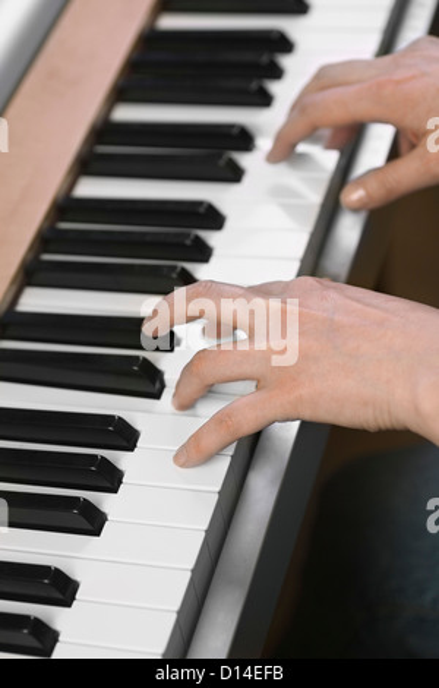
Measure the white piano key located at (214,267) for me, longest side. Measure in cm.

13.9cm.

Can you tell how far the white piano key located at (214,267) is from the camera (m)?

1.066m.

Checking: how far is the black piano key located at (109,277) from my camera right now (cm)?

106.4cm.

